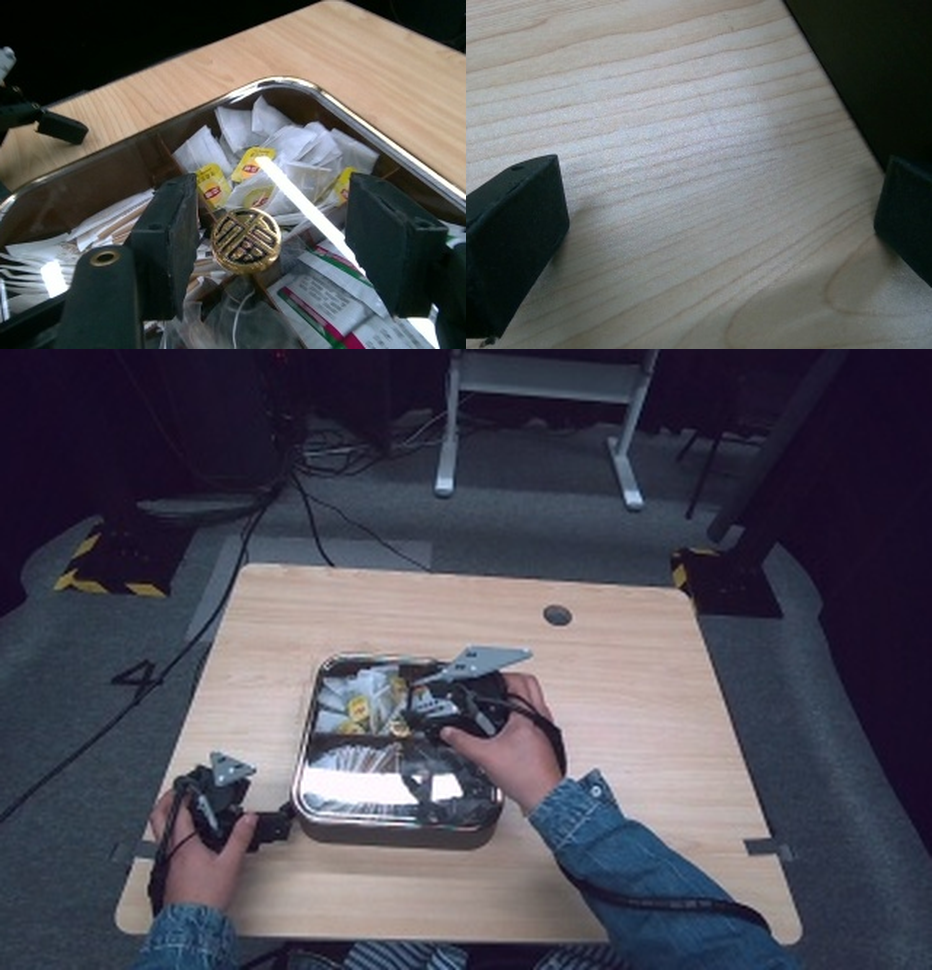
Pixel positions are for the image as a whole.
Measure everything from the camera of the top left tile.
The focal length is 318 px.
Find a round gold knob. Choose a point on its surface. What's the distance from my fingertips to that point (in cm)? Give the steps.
Where the fingertips would meet: pixel (271, 193), depth ≈ 11.2 cm
Round gold knob: pixel (248, 240), depth ≈ 14.8 cm
Ahead = object depth - fingertip depth = 14.8 - 11.2 = 3.6 cm
Right of the fingertips ≈ -0.8 cm
Down from the fingertips ≈ 2.4 cm
Straight-line distance = √(ahead² + right² + down²) = √(3.6² + (-0.8)² + 2.4²) = 4.4 cm
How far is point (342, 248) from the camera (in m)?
0.20
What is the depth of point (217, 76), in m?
0.38
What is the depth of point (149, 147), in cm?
23.8
